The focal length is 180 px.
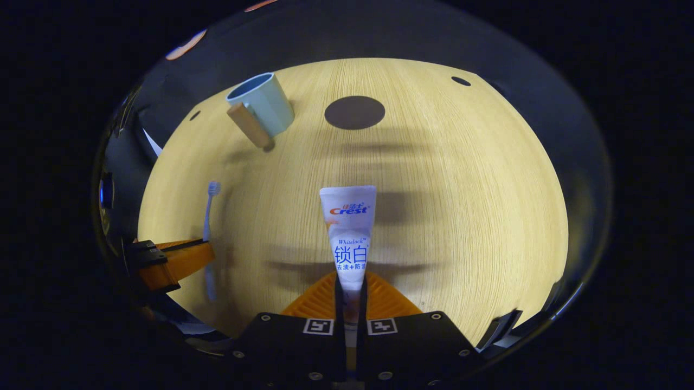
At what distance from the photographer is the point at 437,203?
0.16m

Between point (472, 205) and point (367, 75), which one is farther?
point (367, 75)

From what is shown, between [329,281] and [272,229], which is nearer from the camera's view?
[329,281]

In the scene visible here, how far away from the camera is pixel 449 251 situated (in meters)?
0.14

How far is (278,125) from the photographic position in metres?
0.22

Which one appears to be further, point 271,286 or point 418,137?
point 418,137

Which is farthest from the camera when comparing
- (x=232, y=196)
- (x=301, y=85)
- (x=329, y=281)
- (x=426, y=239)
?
(x=301, y=85)

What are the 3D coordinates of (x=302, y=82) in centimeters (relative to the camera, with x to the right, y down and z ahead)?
(-10.3, -30.3, 30.0)

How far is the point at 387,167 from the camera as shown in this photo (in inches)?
7.34

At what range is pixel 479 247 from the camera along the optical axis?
5.44 inches

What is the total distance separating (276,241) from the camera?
0.17m

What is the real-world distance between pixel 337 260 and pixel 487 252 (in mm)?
160

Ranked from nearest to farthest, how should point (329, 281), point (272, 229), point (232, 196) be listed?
point (329, 281) < point (272, 229) < point (232, 196)

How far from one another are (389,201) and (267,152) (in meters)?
0.18

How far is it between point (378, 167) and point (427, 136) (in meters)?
0.09

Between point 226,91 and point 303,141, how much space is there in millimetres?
538

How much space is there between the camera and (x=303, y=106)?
254 millimetres

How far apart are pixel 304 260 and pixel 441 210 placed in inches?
5.91

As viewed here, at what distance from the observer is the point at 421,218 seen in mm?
160

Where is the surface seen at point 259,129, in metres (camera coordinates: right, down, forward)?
(-0.107, -0.098, 0.178)

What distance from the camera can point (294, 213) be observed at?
0.18m

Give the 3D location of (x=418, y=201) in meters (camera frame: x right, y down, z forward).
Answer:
(0.072, 0.001, 0.167)

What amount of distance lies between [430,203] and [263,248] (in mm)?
187
